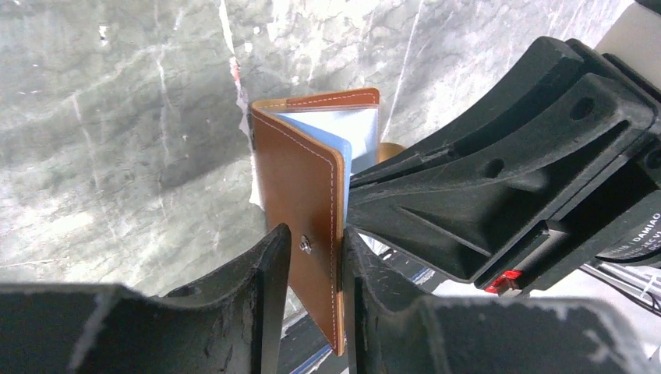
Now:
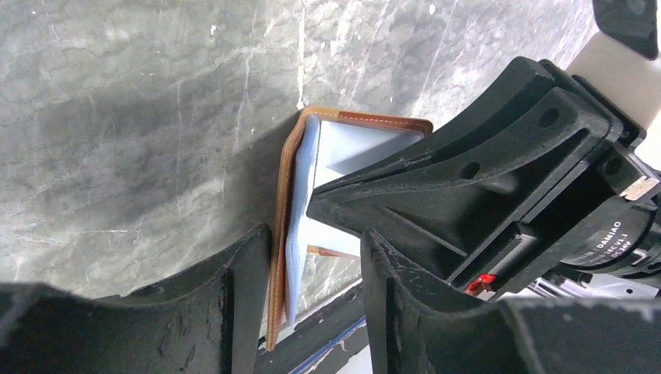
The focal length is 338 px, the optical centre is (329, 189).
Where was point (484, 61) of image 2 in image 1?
[484, 20]
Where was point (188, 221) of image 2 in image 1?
[127, 242]
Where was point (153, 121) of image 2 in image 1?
[52, 142]
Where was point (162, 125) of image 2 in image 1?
[65, 146]
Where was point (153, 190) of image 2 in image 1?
[74, 215]
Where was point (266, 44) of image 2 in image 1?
[179, 38]
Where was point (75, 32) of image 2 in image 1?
out of view
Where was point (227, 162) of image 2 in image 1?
[160, 175]
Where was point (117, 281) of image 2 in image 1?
hidden
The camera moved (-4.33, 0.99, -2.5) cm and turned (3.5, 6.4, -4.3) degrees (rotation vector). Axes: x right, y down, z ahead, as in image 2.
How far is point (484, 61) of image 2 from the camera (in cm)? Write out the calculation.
Match in image 1: (484, 20)
Lens distortion: small
Corrected for the turn = (484, 20) rotated by (-3.5, -6.4, 4.3) degrees = (447, 62)
Shift in x = 447 - 484 = -37 px
Pixels from centre = 447 - 329 = 118 px
Depth = (focal length × move right - pixels from centre × move ahead) / shift = (338 × (-4.33) - 118 × (-2.5)) / (-37) = (-1463.54 - (-295)) / (-37) = -1168.54 / (-37) = 31.6 cm
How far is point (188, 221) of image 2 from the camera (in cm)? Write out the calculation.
Match in image 1: (127, 242)
Lens distortion: small
Corrected for the turn = (127, 242) rotated by (-3.5, -6.4, 4.3) degrees = (65, 250)
Shift in x = 65 - 188 = -123 px
Pixels from centre = 65 - 329 = -264 px
Depth = (focal length × move right - pixels from centre × move ahead) / shift = (338 × (-4.33) - (-264) × (-2.5)) / (-123) = (-1463.54 - 660) / (-123) = -2123.54 / (-123) = 17.3 cm
